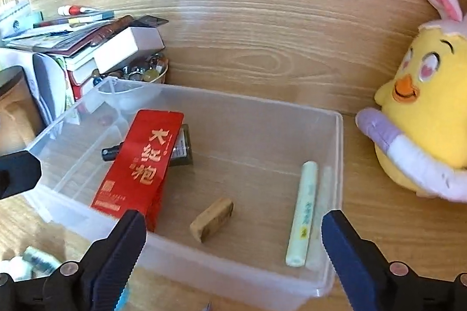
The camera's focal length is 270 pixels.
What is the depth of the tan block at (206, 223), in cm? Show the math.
True size: about 4.2 cm
Endpoints: (192, 236), (232, 202)
Size in pixels = sqrt((232 - 192)^2 + (236 - 202)^2) = 52 px
Depth = focal length * true size / size in pixels = 270 * 4.2 / 52 = 21.8 cm
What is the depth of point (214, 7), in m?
0.308
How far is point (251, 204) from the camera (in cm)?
24.1
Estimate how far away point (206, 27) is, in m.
0.329
